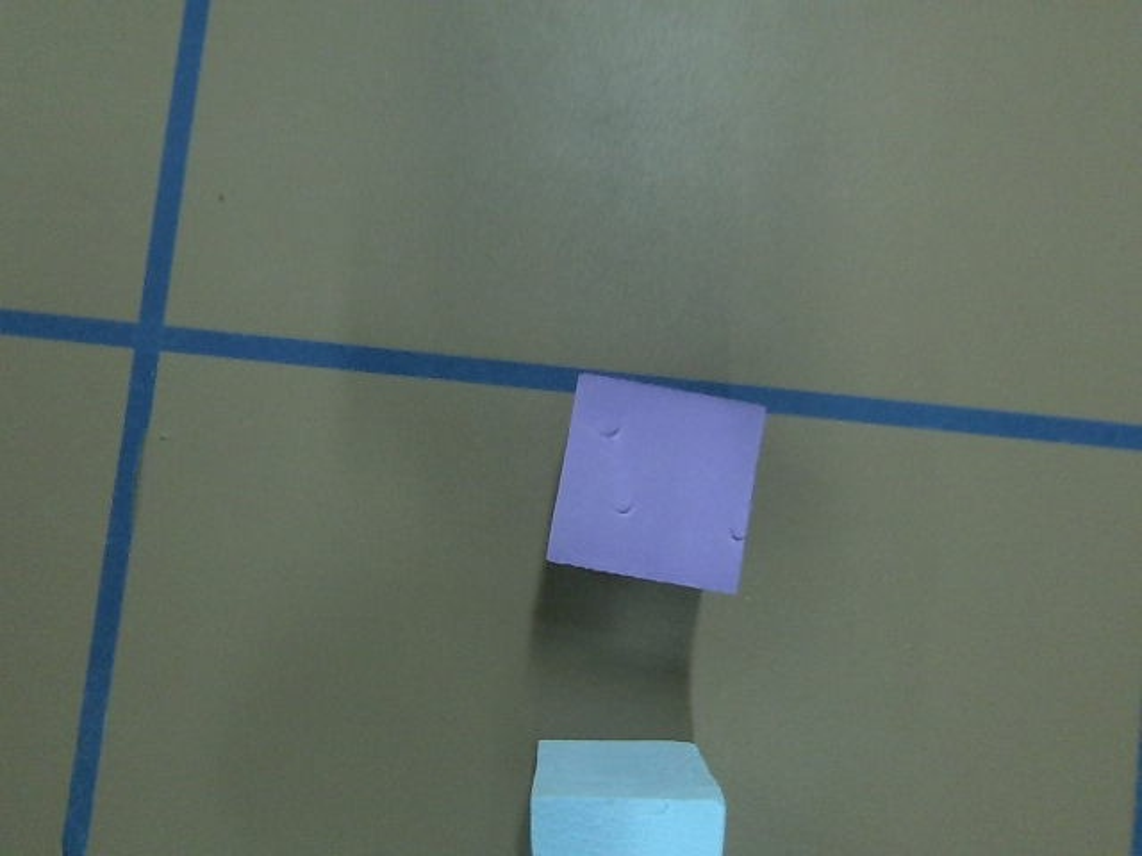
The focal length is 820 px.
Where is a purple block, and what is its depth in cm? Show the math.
Location: (661, 462)
Edge pixels: (562, 466), (750, 500)
Span in the image = √((750 - 562)² + (500 - 466)²) = 191 px
Real span ≈ 6.0 cm
Depth = focal length · real span / span in the image = 820 · 6.0 / 191 = 25.8 cm
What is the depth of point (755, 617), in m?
0.316
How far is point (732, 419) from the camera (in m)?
0.261
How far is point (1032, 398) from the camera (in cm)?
32.3
